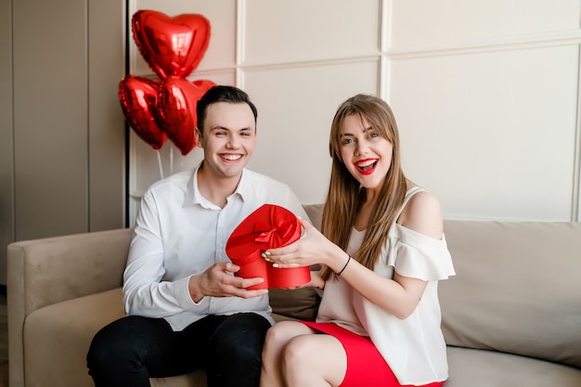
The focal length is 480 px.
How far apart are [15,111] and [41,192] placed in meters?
0.61

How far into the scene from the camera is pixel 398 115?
202 cm

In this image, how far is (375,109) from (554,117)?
0.86 metres

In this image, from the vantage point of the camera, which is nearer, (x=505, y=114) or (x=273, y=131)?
(x=505, y=114)

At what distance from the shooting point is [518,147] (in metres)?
1.80

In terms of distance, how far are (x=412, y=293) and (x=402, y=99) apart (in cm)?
104

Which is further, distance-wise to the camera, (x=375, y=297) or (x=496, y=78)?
(x=496, y=78)

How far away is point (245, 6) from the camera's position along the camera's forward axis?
7.87 feet

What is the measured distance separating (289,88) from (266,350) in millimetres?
1386

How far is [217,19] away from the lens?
2.49m

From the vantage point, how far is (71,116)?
9.98ft

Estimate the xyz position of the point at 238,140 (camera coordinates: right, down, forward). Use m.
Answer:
(-0.17, -0.17, 1.54)

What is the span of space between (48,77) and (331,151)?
2499 millimetres

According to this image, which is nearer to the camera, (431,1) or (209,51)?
(431,1)

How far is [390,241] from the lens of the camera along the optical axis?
4.15 feet

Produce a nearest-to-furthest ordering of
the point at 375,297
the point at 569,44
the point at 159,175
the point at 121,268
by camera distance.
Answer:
the point at 375,297
the point at 569,44
the point at 121,268
the point at 159,175

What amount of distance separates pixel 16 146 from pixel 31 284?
1.85 meters

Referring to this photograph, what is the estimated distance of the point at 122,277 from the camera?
2213mm

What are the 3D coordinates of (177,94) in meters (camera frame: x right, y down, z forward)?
(-0.51, -0.45, 2.17)

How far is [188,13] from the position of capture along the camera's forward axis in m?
2.56

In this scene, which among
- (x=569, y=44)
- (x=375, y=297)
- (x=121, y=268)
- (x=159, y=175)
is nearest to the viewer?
(x=375, y=297)

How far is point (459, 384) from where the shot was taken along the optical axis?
1309 millimetres

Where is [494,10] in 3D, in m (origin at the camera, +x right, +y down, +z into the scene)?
(0.77, -0.69, 1.82)
